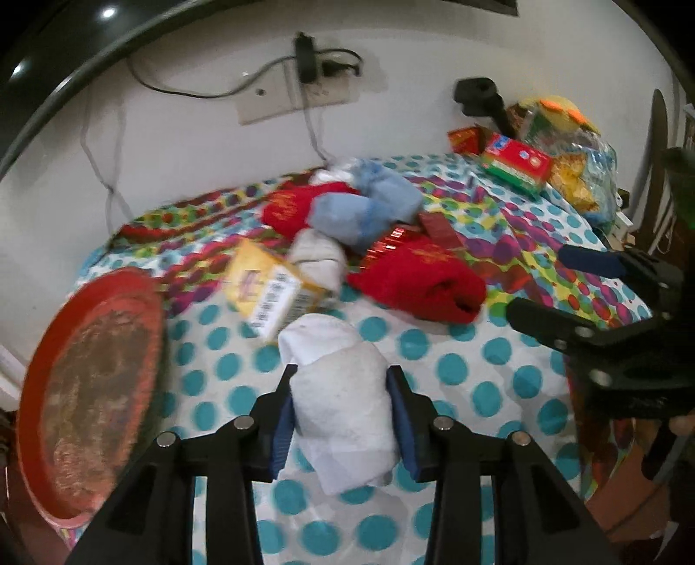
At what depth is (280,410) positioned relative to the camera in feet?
0.270

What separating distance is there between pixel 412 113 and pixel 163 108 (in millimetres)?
401

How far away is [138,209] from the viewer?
0.345 meters

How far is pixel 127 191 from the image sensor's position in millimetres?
314

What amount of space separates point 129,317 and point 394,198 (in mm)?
333

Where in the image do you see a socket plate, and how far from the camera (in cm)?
[296,96], 30.3 cm

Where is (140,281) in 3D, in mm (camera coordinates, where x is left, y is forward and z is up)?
(235, 243, 22)

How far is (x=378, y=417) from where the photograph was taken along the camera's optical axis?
93mm

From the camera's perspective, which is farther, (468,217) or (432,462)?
(468,217)

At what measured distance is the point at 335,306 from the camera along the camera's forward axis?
0.728 feet

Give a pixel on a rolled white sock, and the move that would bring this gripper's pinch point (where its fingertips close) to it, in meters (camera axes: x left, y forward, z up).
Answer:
[343,391], offset (0.000, -0.035, 0.001)

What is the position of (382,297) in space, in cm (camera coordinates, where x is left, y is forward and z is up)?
(-3.0, 19.8, 0.2)

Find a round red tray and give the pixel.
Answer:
(95, 387)

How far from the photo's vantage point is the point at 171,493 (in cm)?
4.3

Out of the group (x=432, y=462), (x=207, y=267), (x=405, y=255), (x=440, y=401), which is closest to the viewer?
(x=432, y=462)

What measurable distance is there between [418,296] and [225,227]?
0.923 feet

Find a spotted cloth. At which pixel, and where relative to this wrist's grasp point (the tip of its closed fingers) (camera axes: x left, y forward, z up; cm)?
[455, 370], offset (-7.9, 4.0, -1.4)

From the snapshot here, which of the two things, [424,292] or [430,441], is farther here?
[424,292]

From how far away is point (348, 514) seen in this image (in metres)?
0.118

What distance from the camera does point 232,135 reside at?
0.324 meters

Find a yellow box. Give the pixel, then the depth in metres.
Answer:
[269, 290], 0.184 metres

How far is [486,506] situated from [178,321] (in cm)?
29.9
